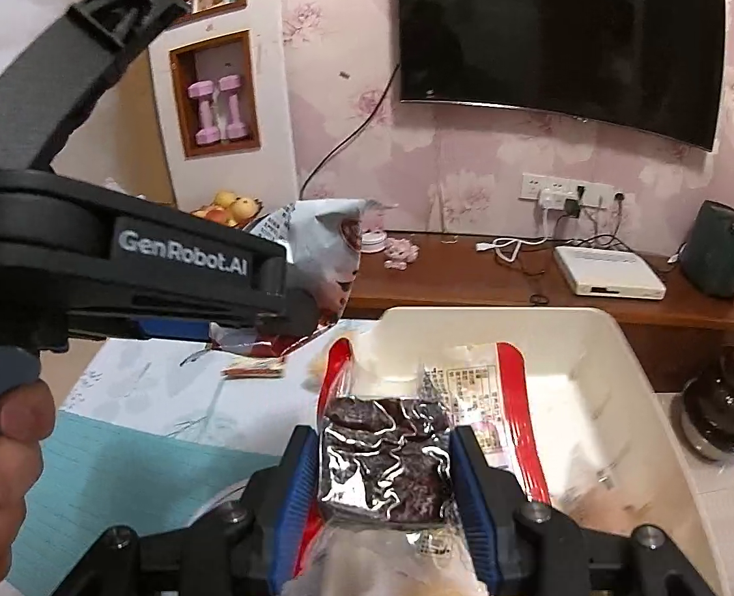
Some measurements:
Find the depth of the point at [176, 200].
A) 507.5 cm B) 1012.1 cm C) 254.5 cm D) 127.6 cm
D) 127.6 cm
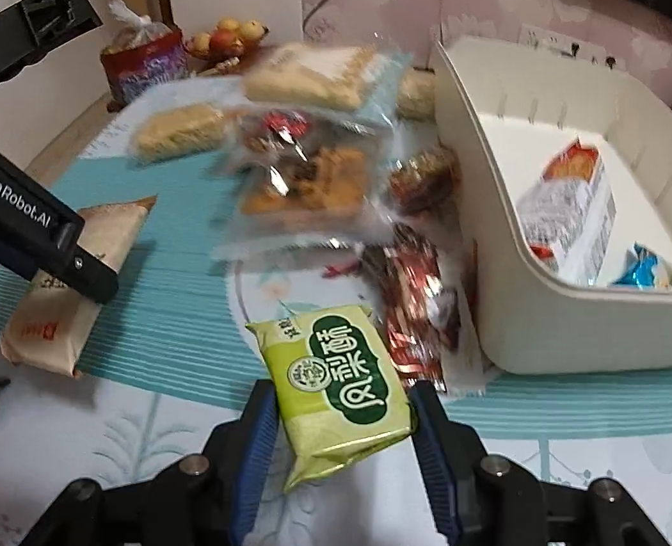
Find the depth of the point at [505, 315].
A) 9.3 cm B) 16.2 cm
B) 16.2 cm
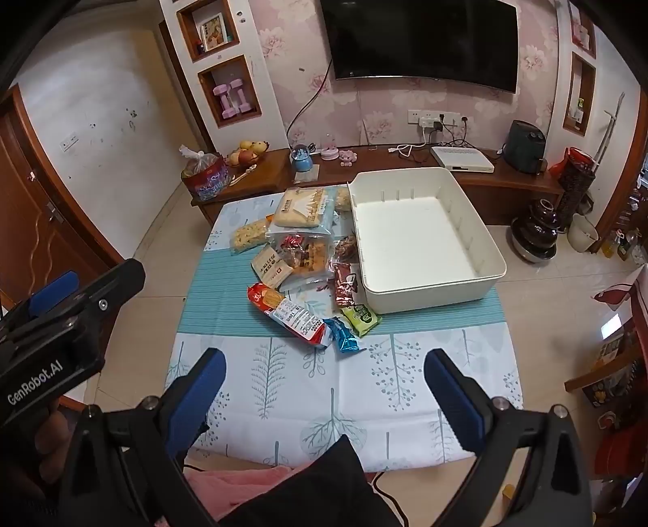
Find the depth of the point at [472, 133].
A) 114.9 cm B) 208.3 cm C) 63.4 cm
A) 114.9 cm
